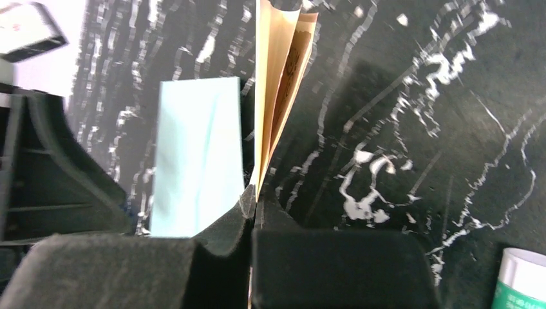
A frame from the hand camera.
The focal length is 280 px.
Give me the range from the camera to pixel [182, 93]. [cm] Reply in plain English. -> It's about 27.7 cm away.
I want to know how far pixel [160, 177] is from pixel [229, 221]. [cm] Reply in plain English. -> Around 23.7 cm.
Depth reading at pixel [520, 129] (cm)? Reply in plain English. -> Somewhere near 11.3 cm.
